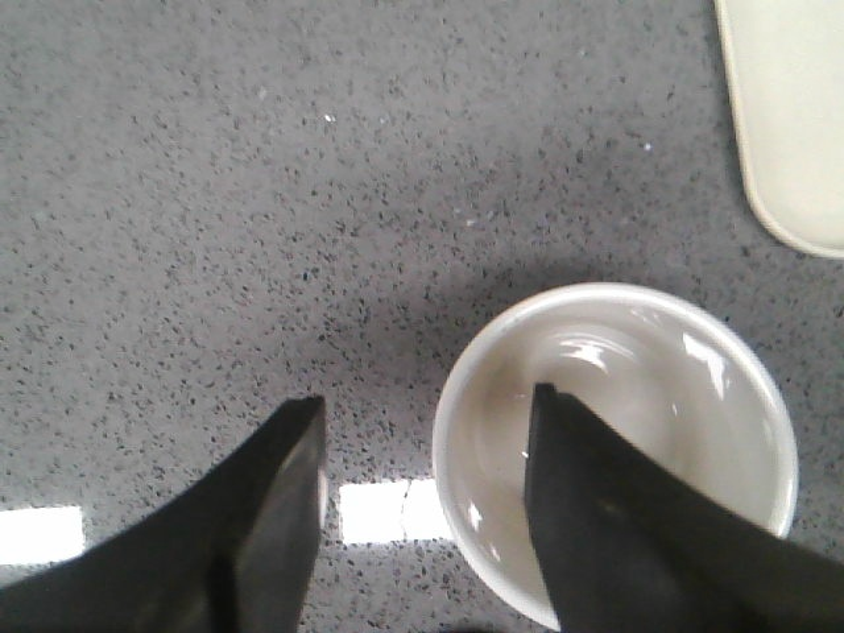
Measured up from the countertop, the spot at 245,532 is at twenty centimetres.
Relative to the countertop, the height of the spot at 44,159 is zero centimetres.
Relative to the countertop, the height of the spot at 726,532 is nineteen centimetres.
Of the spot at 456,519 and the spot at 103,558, the spot at 103,558 is higher.
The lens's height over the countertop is twenty-seven centimetres.
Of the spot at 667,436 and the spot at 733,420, the spot at 733,420 is higher.
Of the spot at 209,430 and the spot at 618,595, the spot at 209,430 is lower.
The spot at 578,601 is seventeen centimetres above the countertop.
